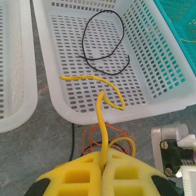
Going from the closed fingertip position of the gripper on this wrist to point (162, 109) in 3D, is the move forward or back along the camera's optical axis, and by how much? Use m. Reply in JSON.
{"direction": "forward", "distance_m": 0.138}

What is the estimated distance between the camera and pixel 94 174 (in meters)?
0.065

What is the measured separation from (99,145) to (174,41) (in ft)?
0.833

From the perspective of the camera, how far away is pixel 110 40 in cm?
40.7

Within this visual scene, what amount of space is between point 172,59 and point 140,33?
0.108 meters

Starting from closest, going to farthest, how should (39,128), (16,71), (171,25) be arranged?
(16,71), (39,128), (171,25)

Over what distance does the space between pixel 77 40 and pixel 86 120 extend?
246 mm

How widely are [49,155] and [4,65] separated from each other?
0.176 metres

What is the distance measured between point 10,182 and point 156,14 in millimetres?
413

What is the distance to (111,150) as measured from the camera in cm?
8.8

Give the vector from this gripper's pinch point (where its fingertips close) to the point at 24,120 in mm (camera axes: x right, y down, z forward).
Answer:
(-80, -11, 74)

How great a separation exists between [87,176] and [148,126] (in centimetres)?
29.7

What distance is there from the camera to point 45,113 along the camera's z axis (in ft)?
0.926

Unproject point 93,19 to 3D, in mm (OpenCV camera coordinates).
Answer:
(-12, -206, 421)

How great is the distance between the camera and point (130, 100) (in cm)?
35.1

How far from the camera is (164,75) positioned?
33.7cm

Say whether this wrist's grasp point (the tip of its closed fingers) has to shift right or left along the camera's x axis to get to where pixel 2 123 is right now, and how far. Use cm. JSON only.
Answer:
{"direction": "left", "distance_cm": 9.8}

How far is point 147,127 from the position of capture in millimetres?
340

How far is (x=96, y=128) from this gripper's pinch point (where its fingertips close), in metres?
0.209

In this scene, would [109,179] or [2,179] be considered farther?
[2,179]

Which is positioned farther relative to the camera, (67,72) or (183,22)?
(183,22)

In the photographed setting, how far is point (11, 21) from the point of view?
303 millimetres

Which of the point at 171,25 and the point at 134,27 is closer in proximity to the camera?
the point at 171,25

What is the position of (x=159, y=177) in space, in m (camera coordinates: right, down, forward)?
(0.024, 0.031, 0.061)

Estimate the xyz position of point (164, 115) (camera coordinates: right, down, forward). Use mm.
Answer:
(156, 41, 370)

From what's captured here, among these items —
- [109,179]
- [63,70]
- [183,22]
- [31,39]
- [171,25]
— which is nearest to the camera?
[109,179]

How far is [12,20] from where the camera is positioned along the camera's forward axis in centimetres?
29.7
